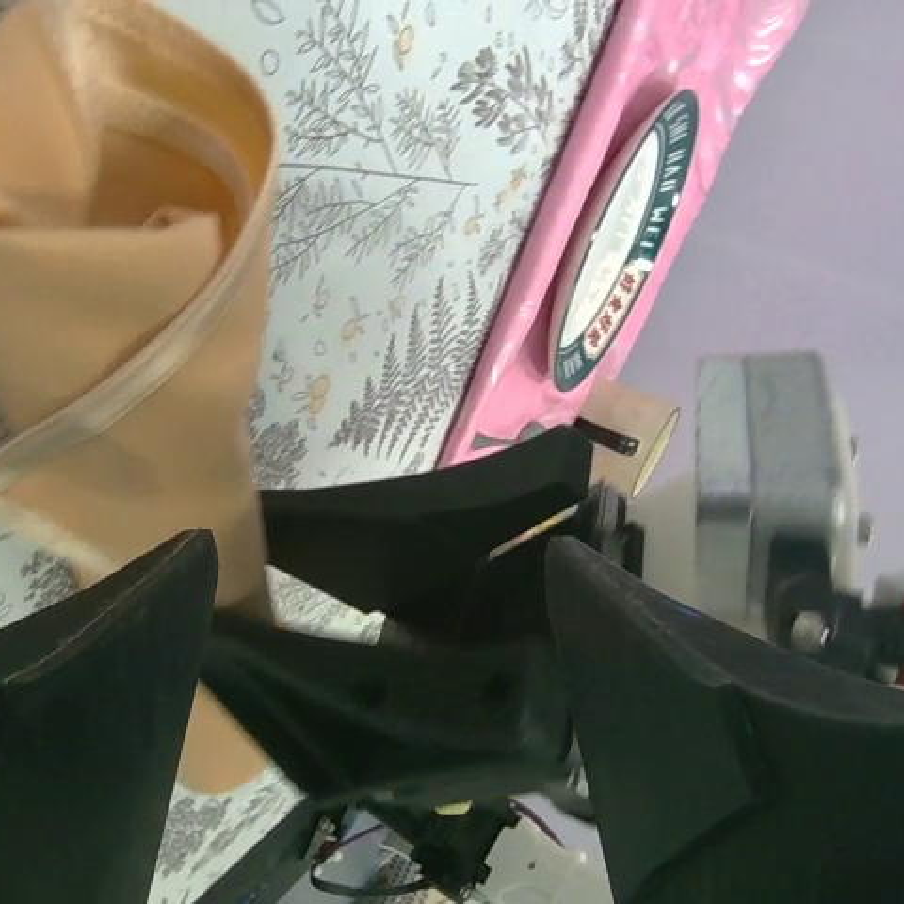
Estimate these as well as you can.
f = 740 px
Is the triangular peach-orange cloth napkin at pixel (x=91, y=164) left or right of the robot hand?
left
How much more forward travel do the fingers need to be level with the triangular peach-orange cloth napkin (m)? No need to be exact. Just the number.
0.04
